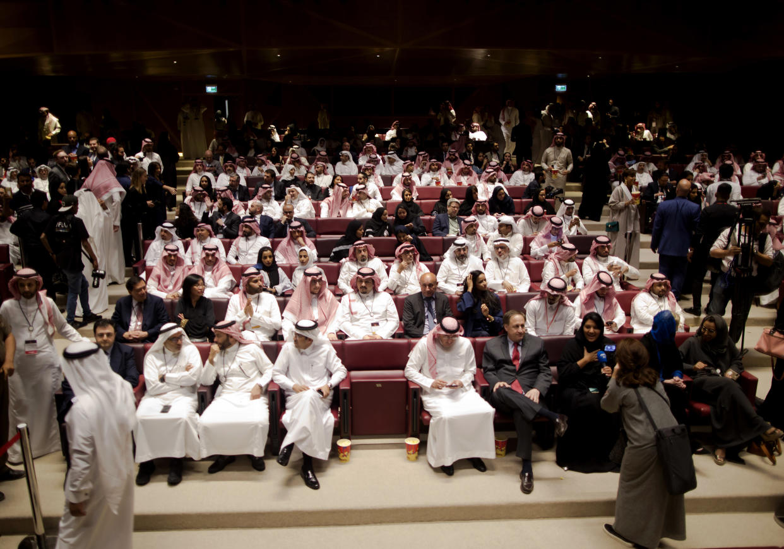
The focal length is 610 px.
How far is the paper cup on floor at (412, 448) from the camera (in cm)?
457.8
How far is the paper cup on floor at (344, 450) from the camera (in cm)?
457.4
